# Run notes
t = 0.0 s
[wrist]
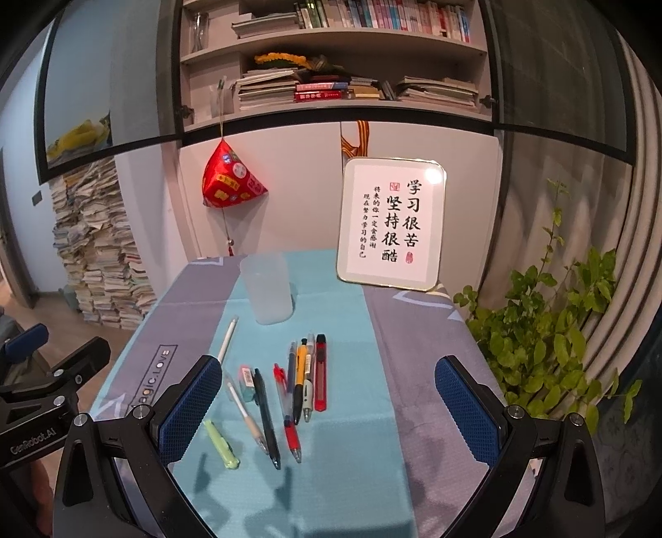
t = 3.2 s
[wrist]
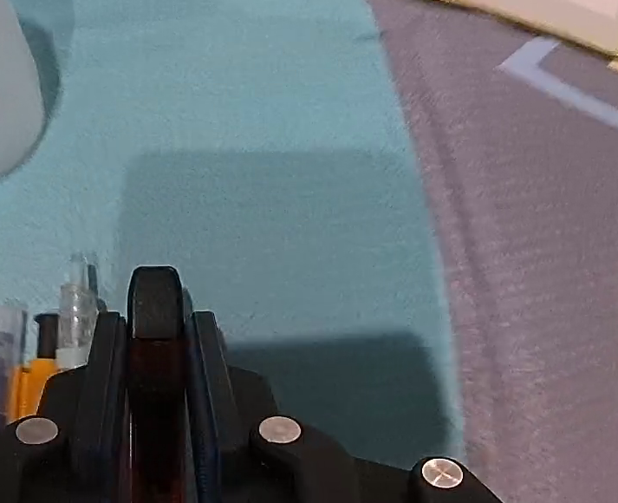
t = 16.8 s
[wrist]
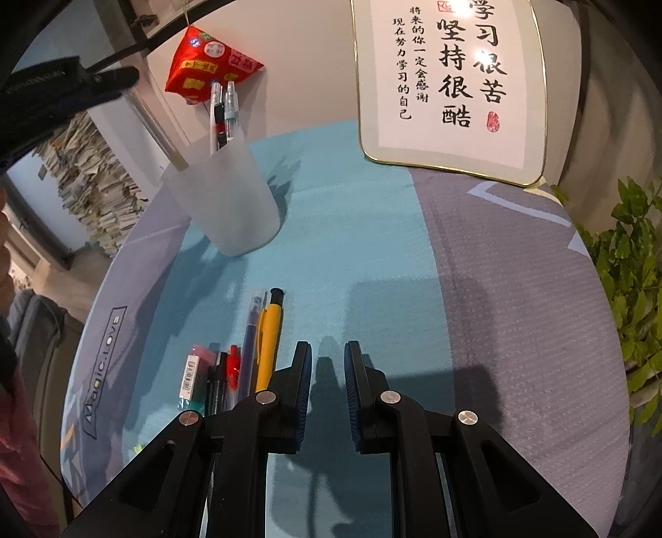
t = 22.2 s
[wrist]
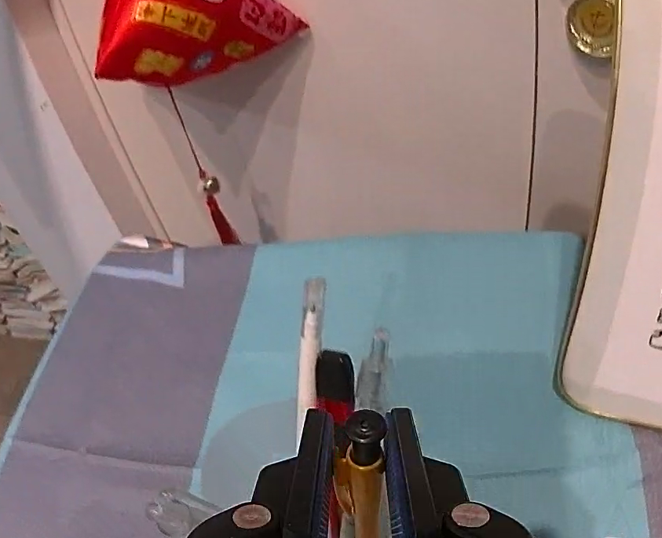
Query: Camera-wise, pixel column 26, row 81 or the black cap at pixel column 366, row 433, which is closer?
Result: the black cap at pixel column 366, row 433
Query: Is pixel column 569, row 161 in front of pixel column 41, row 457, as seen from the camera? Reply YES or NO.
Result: NO
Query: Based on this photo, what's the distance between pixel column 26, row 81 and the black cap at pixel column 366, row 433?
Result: 59.0 centimeters
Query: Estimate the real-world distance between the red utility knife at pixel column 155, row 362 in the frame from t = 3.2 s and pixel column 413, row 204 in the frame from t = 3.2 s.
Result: 9.4 centimeters
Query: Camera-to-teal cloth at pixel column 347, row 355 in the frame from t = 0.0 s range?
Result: 33.6 centimeters
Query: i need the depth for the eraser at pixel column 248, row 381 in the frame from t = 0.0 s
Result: 28.1 centimeters
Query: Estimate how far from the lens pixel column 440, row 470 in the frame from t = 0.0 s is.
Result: 18.5 centimeters
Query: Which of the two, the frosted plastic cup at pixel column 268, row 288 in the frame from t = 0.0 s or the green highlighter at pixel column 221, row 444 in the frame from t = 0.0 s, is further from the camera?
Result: the frosted plastic cup
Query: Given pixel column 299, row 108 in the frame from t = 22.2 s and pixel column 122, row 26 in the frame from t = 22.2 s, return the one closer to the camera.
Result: pixel column 122, row 26 in the frame from t = 22.2 s
